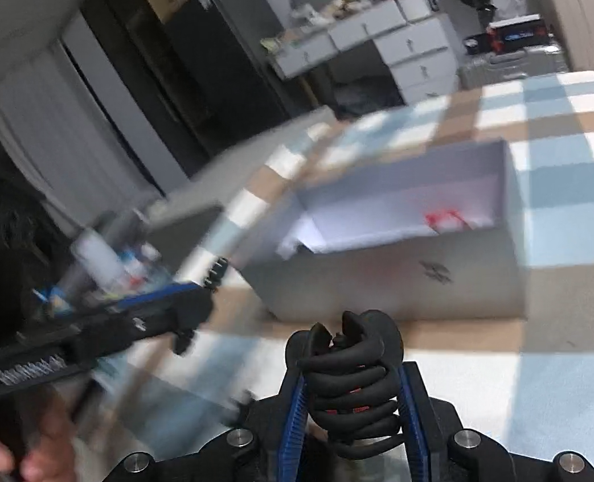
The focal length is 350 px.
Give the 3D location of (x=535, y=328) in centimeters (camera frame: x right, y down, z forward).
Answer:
(12.0, 4.2, 14.4)

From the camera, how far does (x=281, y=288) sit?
0.771ft

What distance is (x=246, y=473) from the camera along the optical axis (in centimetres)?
6.5

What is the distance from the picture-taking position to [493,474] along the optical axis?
0.169 ft

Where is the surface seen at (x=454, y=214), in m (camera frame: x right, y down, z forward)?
(0.110, -0.020, 0.230)

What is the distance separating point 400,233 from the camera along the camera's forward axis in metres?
0.275

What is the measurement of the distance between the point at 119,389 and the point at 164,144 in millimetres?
2823

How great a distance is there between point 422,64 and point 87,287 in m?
1.840

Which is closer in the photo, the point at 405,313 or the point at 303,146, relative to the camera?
the point at 405,313

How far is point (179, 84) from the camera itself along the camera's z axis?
7.703 ft

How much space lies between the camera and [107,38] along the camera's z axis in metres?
2.283

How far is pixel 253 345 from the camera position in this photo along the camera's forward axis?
270 mm

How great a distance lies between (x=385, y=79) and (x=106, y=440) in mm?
2092

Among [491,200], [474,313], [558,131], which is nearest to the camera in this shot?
[474,313]

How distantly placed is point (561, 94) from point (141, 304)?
50.2 cm

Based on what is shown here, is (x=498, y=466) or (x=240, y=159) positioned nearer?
(x=498, y=466)

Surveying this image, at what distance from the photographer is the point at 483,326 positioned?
0.165 meters

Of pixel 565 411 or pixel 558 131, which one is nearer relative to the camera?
pixel 565 411

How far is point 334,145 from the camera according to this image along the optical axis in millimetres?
605

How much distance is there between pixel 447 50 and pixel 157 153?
247.1 cm

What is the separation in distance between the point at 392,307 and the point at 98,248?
48.62 inches

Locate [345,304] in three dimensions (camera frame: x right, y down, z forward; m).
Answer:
(0.030, 0.039, 0.215)

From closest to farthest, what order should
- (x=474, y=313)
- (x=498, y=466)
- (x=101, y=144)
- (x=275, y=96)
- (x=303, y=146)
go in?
(x=498, y=466) → (x=474, y=313) → (x=303, y=146) → (x=275, y=96) → (x=101, y=144)
